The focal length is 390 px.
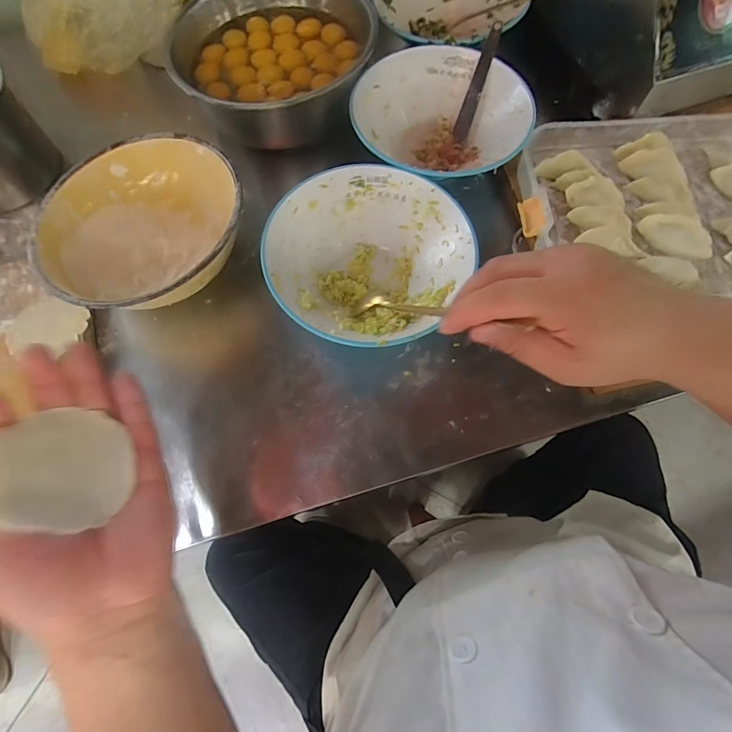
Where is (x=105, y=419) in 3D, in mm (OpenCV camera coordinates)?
(-167, 34, 249)

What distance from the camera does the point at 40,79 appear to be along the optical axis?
0.704 metres

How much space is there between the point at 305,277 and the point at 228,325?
0.336 feet

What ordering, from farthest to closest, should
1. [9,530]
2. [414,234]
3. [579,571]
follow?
[414,234]
[579,571]
[9,530]

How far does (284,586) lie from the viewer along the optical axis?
58.6 cm

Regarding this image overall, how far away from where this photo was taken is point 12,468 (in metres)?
0.210

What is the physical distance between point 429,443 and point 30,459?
0.289 meters

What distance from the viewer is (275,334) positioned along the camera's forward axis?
0.407m

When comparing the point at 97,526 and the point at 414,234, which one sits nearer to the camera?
the point at 97,526

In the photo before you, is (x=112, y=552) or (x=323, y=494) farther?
(x=323, y=494)

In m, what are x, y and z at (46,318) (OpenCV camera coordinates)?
(-0.325, -0.048, 0.395)

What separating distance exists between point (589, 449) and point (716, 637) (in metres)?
0.455

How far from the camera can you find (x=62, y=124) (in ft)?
2.441

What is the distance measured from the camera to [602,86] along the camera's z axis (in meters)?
0.480

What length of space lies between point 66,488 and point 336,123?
48.8cm

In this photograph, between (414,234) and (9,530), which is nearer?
(9,530)

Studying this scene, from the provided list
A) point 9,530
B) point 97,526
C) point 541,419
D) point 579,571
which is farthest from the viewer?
point 541,419

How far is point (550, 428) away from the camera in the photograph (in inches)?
14.48

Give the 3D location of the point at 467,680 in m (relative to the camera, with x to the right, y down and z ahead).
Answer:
(0.069, 0.213, 0.264)

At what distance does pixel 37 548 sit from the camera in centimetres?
19.8

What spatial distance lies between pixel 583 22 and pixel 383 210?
13.99 inches

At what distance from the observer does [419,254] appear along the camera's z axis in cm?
40.9

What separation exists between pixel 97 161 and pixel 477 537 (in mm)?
583
